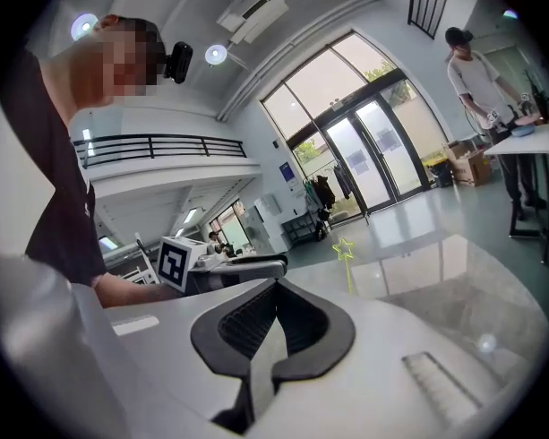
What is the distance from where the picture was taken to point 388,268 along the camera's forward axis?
33.7cm

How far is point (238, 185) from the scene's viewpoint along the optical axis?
4.268m

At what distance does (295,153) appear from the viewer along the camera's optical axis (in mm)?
3326

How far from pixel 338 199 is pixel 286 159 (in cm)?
163.2

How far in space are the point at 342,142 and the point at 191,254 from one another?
348.3cm

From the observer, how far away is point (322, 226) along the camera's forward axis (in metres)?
3.025

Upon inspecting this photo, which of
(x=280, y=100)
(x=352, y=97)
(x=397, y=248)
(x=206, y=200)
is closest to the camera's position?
(x=397, y=248)

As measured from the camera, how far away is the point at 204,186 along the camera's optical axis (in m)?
3.315

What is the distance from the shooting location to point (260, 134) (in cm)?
334.0

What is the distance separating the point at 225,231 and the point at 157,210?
298.7 centimetres

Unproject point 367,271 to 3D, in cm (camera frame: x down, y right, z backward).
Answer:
(17.7, 30.7, -38.3)

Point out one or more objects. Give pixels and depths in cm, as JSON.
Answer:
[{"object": "star stick", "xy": [344, 249], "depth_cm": 200.3}]

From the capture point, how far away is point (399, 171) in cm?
211.9

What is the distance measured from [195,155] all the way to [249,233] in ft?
8.649

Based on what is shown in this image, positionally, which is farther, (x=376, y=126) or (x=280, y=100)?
(x=280, y=100)

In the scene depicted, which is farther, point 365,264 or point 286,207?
point 286,207

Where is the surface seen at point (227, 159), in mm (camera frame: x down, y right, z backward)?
(-1392, -1101, -2924)

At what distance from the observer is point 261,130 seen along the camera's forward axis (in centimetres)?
328.6
